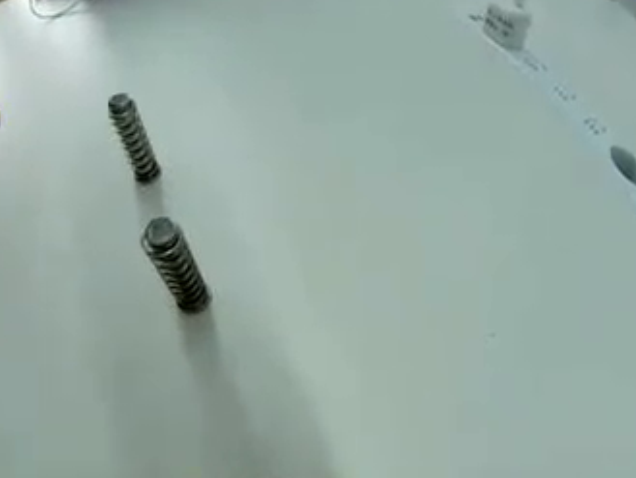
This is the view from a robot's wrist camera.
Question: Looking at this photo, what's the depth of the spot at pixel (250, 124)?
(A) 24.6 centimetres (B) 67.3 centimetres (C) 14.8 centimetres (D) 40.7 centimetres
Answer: A

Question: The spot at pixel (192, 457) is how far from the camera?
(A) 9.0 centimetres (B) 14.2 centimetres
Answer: B

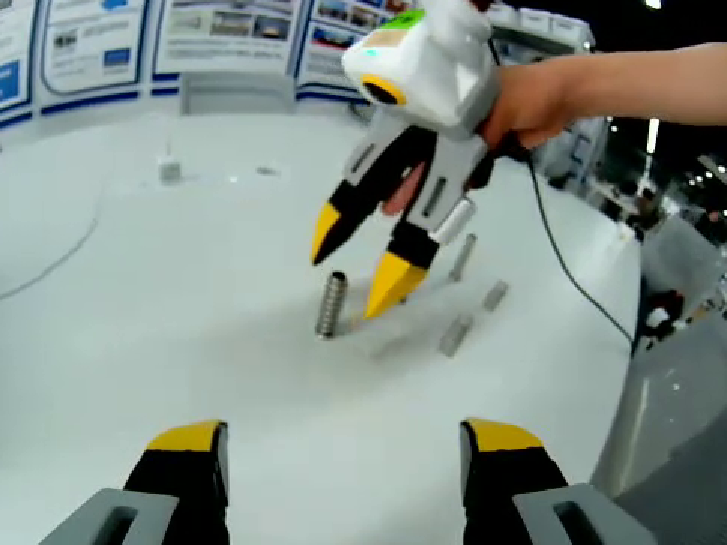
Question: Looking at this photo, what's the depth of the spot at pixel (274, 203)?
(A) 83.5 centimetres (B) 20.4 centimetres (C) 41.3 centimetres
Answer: C

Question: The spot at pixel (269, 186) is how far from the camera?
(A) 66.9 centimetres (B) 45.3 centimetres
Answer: B

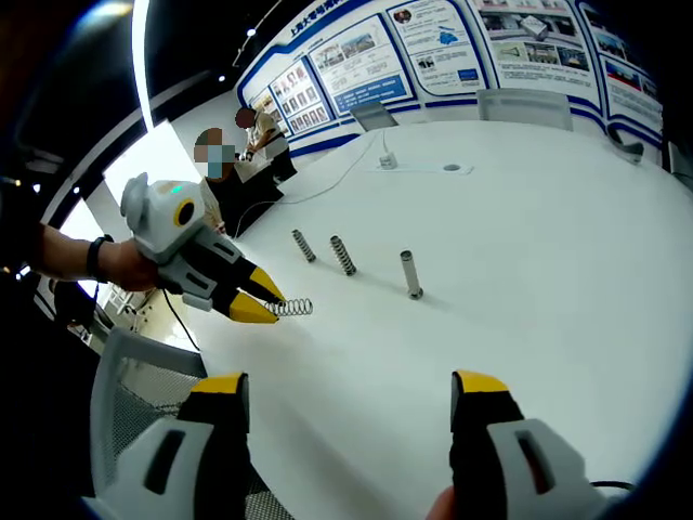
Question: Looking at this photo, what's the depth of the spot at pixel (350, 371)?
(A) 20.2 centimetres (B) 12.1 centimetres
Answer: A

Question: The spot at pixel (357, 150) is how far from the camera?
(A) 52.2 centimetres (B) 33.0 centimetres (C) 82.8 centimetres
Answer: C

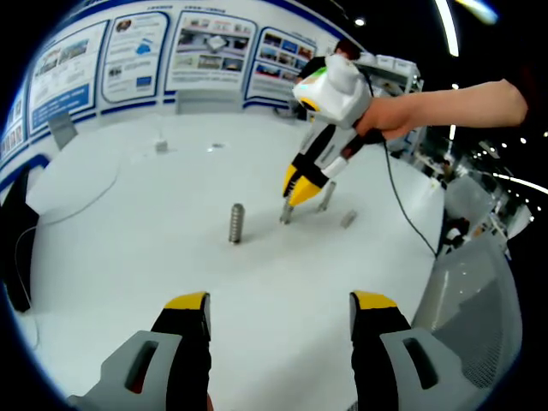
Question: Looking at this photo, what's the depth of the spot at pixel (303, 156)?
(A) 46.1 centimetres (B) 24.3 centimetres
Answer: B

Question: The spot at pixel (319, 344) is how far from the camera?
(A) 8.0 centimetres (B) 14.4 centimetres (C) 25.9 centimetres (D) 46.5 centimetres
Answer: B

